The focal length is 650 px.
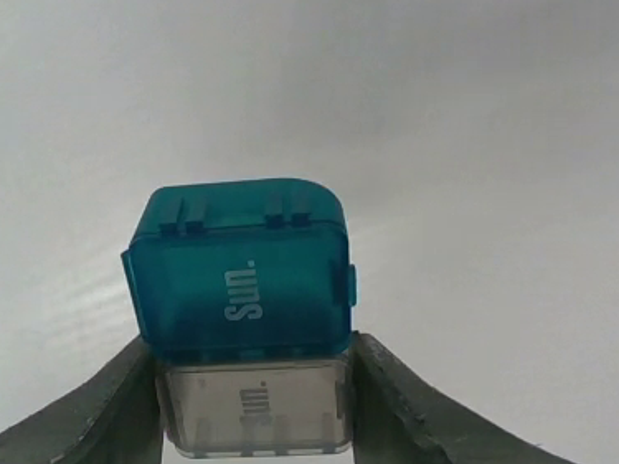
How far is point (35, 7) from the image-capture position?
20.3cm

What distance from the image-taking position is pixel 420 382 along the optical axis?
10.9 centimetres

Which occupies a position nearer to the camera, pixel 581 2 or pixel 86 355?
pixel 581 2

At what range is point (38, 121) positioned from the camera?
21.4 centimetres

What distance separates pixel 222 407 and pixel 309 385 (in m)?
0.019

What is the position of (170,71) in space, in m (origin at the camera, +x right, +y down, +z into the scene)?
(-0.045, -0.052, 0.210)

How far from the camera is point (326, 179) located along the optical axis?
0.730 ft

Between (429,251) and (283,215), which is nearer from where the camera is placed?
(283,215)

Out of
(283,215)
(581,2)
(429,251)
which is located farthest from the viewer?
(429,251)

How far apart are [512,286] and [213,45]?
13.3 cm

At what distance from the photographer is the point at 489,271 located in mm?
234

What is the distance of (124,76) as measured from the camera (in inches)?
8.27

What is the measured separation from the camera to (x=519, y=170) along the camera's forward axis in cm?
22.3

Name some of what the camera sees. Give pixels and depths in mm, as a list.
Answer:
- containers [248, 303]: 119 mm

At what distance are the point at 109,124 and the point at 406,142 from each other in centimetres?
9.9

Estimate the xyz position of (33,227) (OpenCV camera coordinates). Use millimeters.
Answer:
(-99, -2, 225)

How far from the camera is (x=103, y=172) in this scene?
21.9 cm
